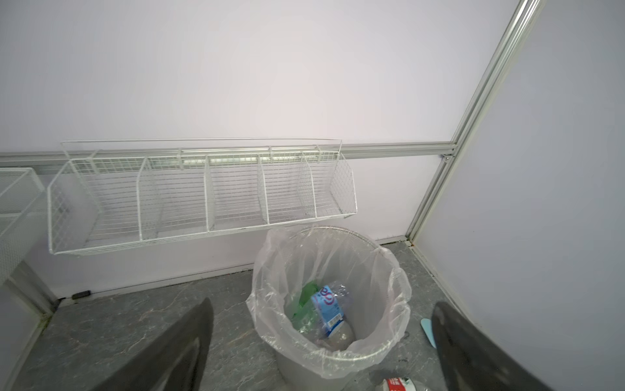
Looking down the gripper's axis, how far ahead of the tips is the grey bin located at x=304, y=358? Roughly 12.0 centimetres ahead of the tips.
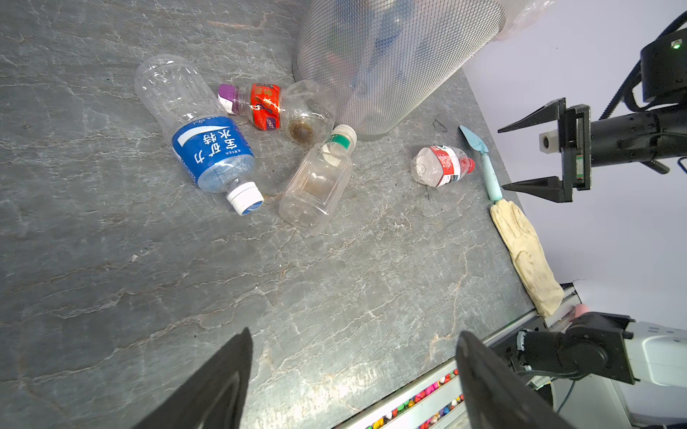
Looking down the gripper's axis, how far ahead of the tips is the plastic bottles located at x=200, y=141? Roughly 17.4 centimetres ahead of the tips.
